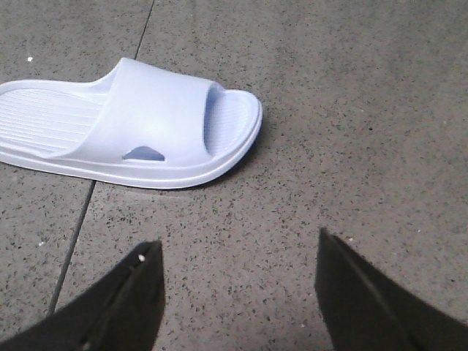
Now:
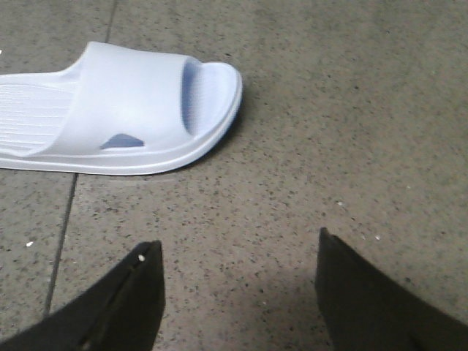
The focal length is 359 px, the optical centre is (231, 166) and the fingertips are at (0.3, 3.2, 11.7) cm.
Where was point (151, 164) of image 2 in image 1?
[168, 180]
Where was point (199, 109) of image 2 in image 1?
[220, 132]
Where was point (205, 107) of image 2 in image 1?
[226, 130]
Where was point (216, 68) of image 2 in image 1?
[238, 95]
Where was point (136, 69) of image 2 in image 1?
[164, 87]
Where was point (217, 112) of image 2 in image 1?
[237, 136]
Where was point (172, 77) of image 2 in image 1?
[197, 99]
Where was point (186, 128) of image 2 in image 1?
[206, 148]
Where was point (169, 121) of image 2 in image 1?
[190, 140]
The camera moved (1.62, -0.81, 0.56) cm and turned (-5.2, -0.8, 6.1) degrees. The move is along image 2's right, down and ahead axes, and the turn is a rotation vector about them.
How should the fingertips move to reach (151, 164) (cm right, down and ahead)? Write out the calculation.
In image 1: (168, 180)
Lens distortion: small
Without the rotation = (168, 180) rotated by (5.2, 0.8, -6.1) degrees = (173, 154)
Disparity in x = 173 - 151 = 22 px
Pixels from centre = 173 - 231 = -58 px
Depth = (focal length * move right - pixels from centre * move ahead) / disparity = (359 * 1.62 - (-58) * 0.56) / 22 = (581.58 - (-32.48)) / 22 = 614.06 / 22 = 27.9 cm
Right of the camera = (x - centre x) * depth / focal length = (151 - 231) * 27.9 / 359 = -6.2 cm
Down from the camera = (y - centre y) * depth / focal length = (164 - 166) * 27.9 / 359 = -0.2 cm
Offset = (right, down, depth) - fingertips = (-6.2, -0.2, 27.9) - (0.3, 3.2, 11.7) = (-6.5, -3.4, 16.2) cm
Between the fingers? no
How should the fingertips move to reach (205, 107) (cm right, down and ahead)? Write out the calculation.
In image 1: (226, 130)
Lens distortion: small
Without the rotation = (226, 130) rotated by (5.2, 0.8, -6.1) degrees = (225, 97)
Disparity in x = 225 - 205 = 20 px
Pixels from centre = 225 - 231 = -6 px
Depth = (focal length * move right - pixels from centre * move ahead) / disparity = (359 * 1.62 - (-6) * 0.56) / 20 = (581.58 - (-3.36)) / 20 = 584.94 / 20 = 29.2 cm
Right of the camera = (x - centre x) * depth / focal length = (205 - 231) * 29.2 / 359 = -2.1 cm
Down from the camera = (y - centre y) * depth / focal length = (107 - 166) * 29.2 / 359 = -4.8 cm
Offset = (right, down, depth) - fingertips = (-2.1, -4.8, 29.2) - (0.3, 3.2, 11.7) = (-2.4, -8.0, 17.5) cm
Between the fingers? no
